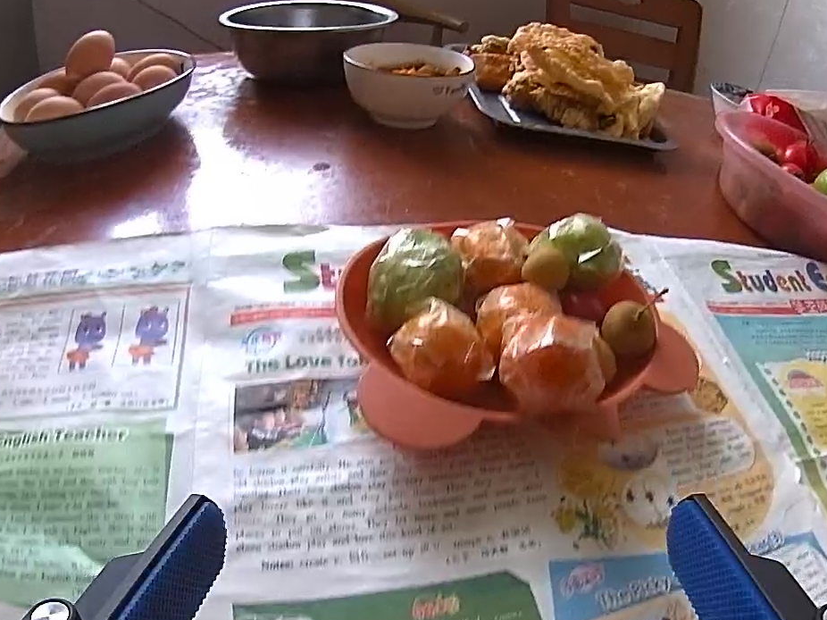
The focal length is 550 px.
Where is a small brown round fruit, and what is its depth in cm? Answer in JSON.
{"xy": [630, 329], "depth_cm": 23.9}
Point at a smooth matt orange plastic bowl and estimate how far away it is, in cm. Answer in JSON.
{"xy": [406, 414], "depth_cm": 19.9}
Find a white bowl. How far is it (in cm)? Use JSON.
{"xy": [396, 99], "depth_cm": 41.0}
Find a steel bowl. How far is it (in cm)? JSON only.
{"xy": [292, 43], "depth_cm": 43.6}
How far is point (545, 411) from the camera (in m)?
0.196
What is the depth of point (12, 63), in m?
0.707
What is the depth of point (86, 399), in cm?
20.7
